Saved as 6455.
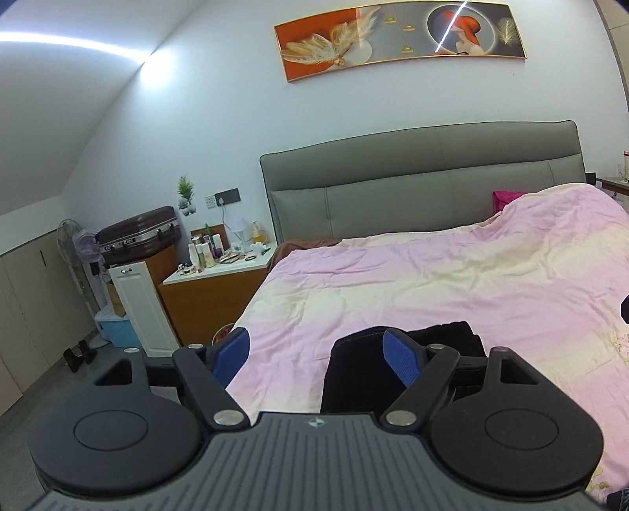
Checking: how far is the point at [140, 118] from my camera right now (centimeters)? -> 168 centimetres.
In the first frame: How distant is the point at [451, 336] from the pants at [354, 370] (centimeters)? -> 19 centimetres.
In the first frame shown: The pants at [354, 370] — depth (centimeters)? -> 50 centimetres.
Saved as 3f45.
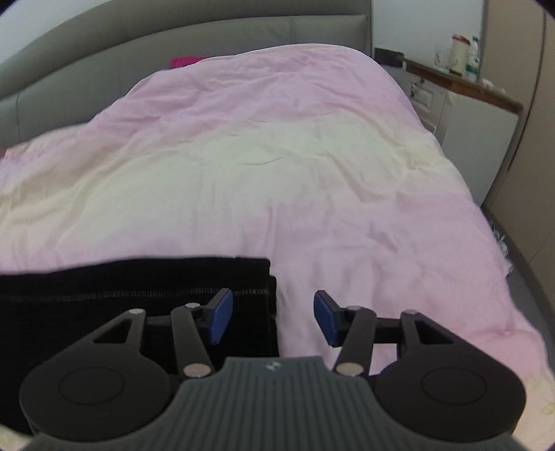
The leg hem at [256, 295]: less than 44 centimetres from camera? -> Yes.
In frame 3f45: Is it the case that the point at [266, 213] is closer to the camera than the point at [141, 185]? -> Yes.
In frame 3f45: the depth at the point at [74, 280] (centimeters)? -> 23 centimetres.
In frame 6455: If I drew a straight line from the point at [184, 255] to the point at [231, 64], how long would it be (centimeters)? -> 134 centimetres.
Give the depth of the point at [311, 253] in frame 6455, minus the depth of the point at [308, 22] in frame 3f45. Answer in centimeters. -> 52 centimetres.
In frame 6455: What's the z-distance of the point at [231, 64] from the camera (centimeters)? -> 148 centimetres.
